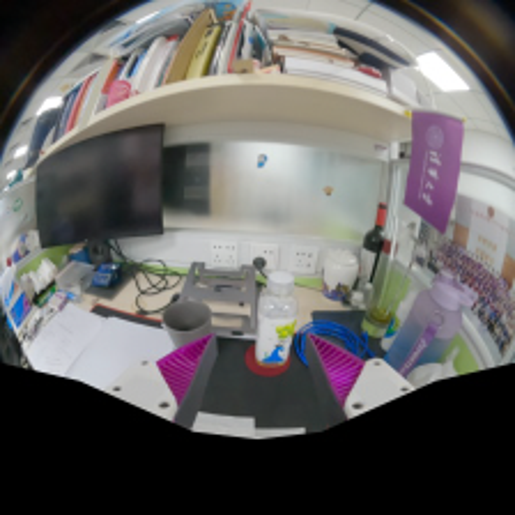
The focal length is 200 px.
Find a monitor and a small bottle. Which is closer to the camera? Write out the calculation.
Monitor: pixel (102, 185), depth ≈ 42.0 cm
Small bottle: pixel (277, 323), depth ≈ 26.8 cm
Compare the depths: 26.8 < 42.0
Closer to the camera: small bottle
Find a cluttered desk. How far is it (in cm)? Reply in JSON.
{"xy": [104, 341], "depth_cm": 31.8}
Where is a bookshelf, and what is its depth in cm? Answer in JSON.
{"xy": [219, 97], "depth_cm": 28.7}
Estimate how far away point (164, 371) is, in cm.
8.4
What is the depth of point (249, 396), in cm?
27.0
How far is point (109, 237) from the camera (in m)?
0.493
